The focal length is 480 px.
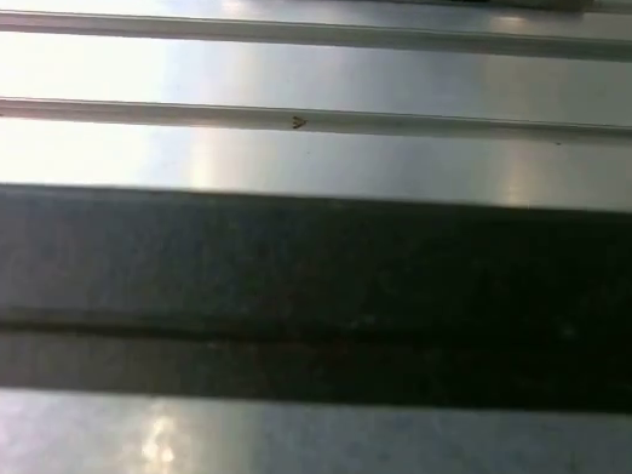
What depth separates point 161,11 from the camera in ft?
0.72

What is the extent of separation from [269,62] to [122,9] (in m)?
0.07

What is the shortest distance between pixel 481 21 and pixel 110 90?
0.17 meters

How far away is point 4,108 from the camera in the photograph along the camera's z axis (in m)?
0.22

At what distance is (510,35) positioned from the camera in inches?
8.47

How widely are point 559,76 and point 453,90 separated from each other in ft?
0.16

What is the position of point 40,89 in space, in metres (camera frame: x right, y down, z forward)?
(-0.121, -0.065, 0.217)

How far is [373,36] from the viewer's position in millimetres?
219

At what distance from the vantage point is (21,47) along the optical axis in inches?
8.65

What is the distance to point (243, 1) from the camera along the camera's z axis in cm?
22.1

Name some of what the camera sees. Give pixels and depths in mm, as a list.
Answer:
- case wall (335, 87): 216 mm

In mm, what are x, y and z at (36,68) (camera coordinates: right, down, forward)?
(-123, -74, 218)

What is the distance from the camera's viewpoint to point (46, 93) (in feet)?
0.71

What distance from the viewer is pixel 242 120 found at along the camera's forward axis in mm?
216
